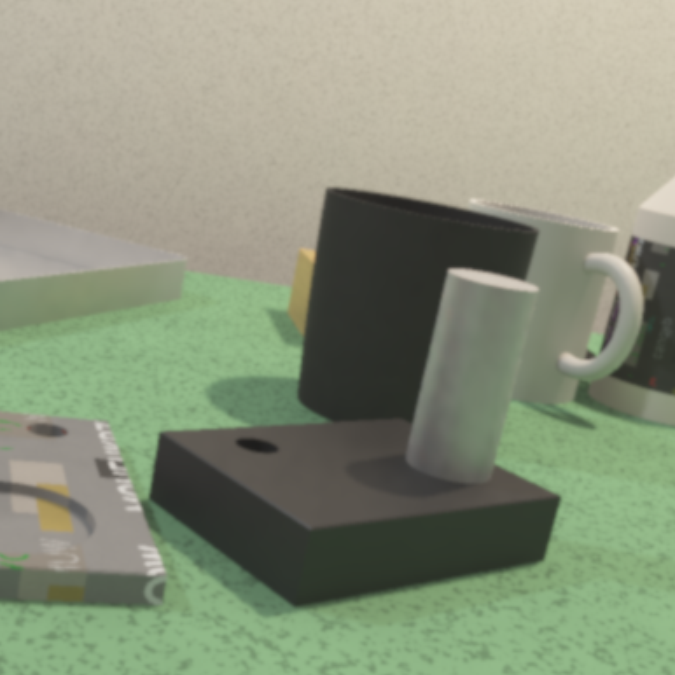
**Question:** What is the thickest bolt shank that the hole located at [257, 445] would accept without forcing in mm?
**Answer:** 13

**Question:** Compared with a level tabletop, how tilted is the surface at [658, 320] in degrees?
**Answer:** 90

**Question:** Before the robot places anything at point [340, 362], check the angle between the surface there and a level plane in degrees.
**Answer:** 86

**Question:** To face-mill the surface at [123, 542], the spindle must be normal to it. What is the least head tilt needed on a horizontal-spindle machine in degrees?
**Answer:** 90

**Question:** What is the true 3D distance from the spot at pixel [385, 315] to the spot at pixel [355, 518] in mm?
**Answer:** 156

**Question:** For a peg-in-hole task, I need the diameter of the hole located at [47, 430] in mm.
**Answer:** 13

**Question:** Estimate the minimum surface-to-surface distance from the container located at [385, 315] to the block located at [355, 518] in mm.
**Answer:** 46

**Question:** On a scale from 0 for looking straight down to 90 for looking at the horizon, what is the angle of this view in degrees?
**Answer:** 79

